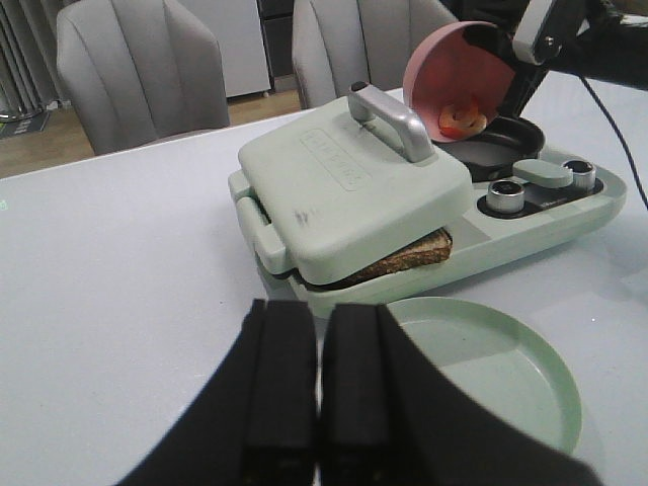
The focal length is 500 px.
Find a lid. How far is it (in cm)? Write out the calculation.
Position in the image: (340, 196)
Endpoints: (246, 236), (428, 141)
Size in pixels = sqrt((428 - 246)**2 + (236 - 141)**2) = 205 px
True size ~ 18.8 cm
Depth = focal length * true size / size in pixels = 500 * 18.8 / 205 = 45.9 cm
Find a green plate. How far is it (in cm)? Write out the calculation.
Position in the image: (482, 348)
Endpoints: (413, 298), (580, 423)
Size in pixels = sqrt((580 - 413)**2 + (423 - 298)**2) = 209 px
True size ~ 15.3 cm
Depth = focal length * true size / size in pixels = 500 * 15.3 / 209 = 36.6 cm
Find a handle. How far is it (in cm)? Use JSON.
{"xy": [368, 101], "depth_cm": 47.5}
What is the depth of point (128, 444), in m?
0.371
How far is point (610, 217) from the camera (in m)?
0.485
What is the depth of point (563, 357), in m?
0.396
